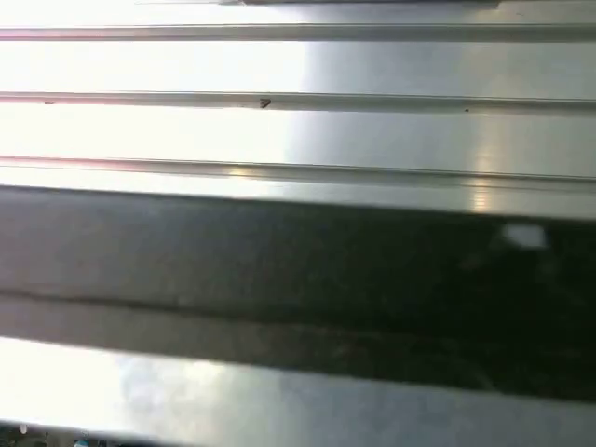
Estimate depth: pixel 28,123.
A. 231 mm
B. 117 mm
A

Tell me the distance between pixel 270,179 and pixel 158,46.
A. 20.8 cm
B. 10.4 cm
B

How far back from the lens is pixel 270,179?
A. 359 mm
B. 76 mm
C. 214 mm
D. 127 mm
C

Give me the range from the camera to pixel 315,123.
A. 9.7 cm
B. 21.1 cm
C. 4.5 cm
B

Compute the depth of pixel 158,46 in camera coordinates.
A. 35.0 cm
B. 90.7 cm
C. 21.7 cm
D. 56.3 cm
C

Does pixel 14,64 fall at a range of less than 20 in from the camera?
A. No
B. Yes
B

